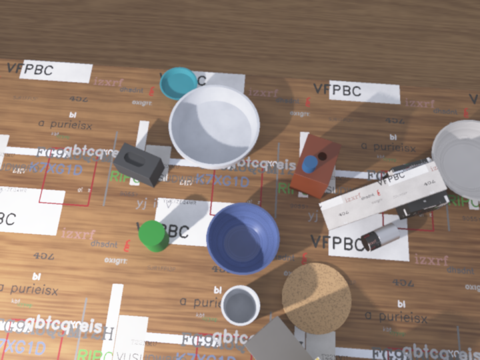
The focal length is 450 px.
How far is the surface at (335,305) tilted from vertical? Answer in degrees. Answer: 90°
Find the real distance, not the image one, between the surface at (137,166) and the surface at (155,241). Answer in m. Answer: 0.12 m
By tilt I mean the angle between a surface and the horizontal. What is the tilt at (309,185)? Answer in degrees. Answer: 90°
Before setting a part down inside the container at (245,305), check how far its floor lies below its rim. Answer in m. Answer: 0.05 m
